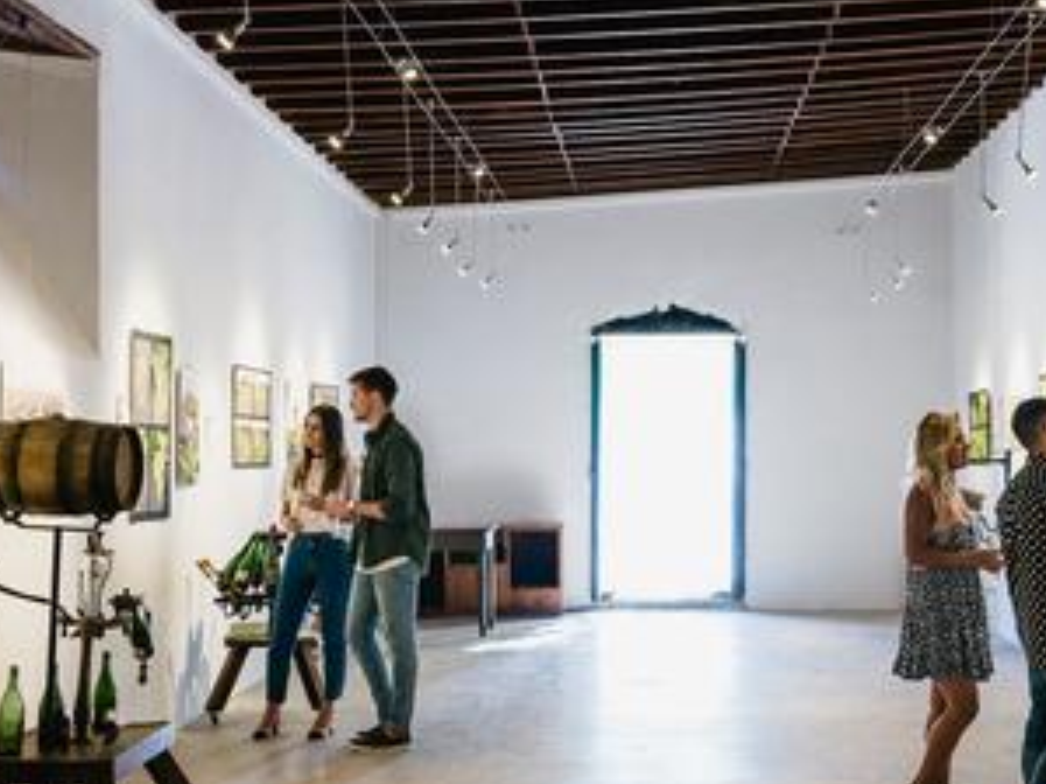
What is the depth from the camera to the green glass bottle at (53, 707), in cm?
541.8
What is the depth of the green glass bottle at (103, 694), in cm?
569.5
